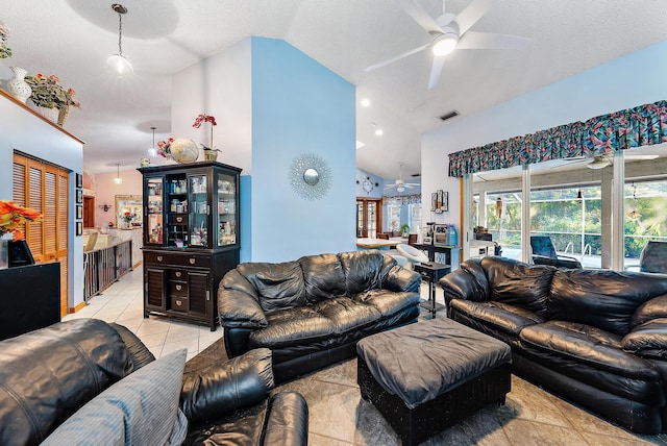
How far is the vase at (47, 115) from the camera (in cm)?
305.9
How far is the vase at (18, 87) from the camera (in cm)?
254.1
